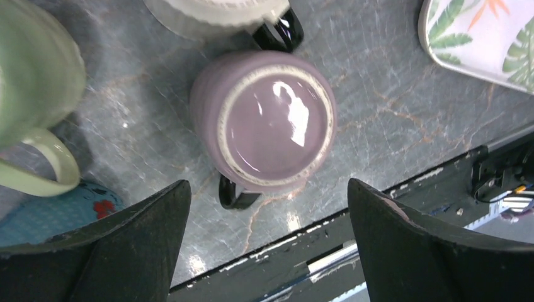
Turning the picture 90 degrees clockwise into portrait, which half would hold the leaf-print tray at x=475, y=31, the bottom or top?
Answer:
bottom
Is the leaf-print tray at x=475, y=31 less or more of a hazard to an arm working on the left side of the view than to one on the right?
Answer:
less
